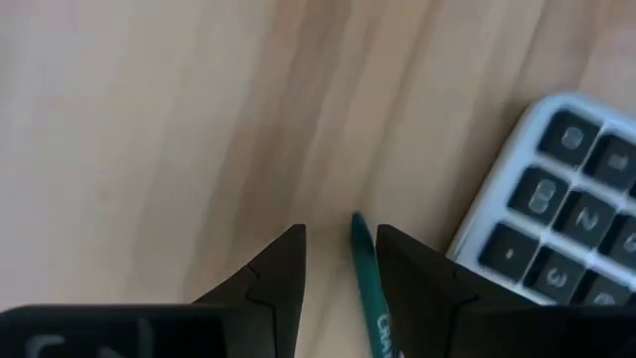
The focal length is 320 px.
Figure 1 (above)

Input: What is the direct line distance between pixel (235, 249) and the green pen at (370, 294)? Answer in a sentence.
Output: The actual distance between pixel (235, 249) and the green pen at (370, 294) is close to 5.0 centimetres.
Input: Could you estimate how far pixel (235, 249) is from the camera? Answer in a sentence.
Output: Pixel (235, 249) sits 11.1 centimetres from the camera.
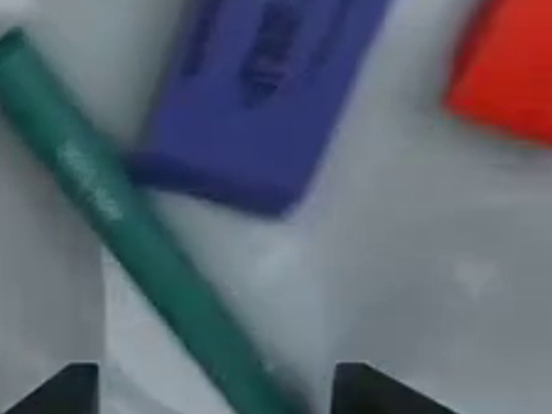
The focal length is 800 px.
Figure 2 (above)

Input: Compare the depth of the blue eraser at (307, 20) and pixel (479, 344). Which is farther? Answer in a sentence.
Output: Of the two, the blue eraser at (307, 20) and pixel (479, 344), the farther is pixel (479, 344).
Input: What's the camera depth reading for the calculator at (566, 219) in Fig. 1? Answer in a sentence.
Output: The range from the camera to the calculator at (566, 219) in Fig. 1 is 10.7 centimetres.
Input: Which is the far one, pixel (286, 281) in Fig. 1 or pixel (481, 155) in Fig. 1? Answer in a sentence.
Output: Looking at pixel (286, 281) in Fig. 1 and pixel (481, 155) in Fig. 1, the one further back is pixel (481, 155) in Fig. 1.
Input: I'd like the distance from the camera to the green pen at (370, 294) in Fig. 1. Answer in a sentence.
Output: The green pen at (370, 294) in Fig. 1 lies at roughly 11.4 centimetres from the camera.
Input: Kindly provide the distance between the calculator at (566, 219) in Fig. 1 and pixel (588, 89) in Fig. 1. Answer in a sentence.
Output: Pixel (588, 89) in Fig. 1 lies at a distance from the calculator at (566, 219) in Fig. 1 of about 5.4 centimetres.
